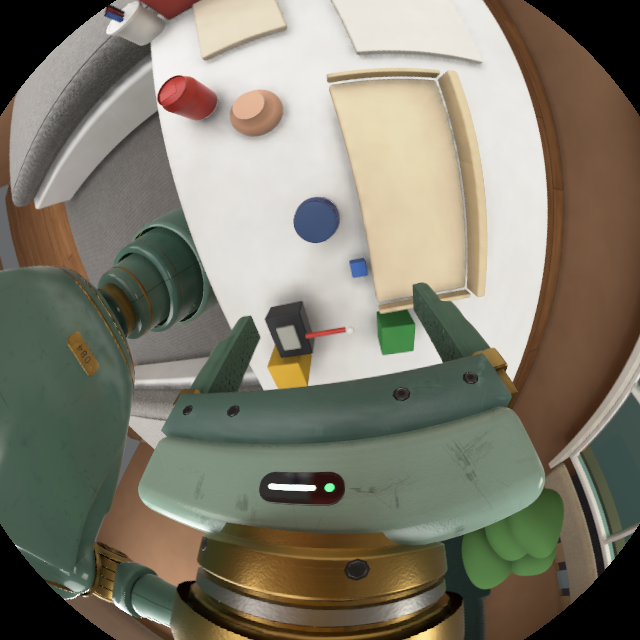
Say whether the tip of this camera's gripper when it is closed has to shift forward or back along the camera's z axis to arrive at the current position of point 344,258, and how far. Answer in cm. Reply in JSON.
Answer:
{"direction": "forward", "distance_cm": 15.8}

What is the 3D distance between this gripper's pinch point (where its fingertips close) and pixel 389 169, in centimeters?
18.1

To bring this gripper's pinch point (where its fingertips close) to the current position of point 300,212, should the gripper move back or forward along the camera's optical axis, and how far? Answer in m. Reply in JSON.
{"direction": "forward", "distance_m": 0.056}

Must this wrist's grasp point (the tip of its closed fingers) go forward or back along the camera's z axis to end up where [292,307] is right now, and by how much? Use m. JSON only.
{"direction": "forward", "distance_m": 0.154}

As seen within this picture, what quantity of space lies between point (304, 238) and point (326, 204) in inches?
1.63

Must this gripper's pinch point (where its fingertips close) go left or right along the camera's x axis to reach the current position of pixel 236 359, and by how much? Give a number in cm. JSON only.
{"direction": "left", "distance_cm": 5.7}

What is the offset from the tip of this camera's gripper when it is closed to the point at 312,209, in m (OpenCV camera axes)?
(-0.015, -0.103, 0.054)

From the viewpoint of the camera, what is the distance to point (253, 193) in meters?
0.268

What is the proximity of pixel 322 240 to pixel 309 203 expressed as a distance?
0.040 meters

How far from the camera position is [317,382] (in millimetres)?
439

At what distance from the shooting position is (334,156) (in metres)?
0.238

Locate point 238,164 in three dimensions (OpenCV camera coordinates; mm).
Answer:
(-110, -210, 245)

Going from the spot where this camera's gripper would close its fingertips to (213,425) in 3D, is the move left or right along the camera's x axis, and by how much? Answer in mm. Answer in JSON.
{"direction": "left", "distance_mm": 41}

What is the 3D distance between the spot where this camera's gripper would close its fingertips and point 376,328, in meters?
0.231

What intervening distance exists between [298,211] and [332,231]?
0.040 metres

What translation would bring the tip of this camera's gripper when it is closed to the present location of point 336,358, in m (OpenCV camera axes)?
(0.022, 0.074, 0.251)

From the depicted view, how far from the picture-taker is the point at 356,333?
14.72 inches

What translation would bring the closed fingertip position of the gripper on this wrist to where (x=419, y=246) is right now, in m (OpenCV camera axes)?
(0.112, -0.083, 0.095)

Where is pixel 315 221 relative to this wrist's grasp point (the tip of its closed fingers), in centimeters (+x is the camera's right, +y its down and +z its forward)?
(-1.2, -9.2, 6.0)

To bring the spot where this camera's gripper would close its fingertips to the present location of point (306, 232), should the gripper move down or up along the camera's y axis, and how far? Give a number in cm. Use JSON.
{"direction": "up", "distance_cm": 8.3}
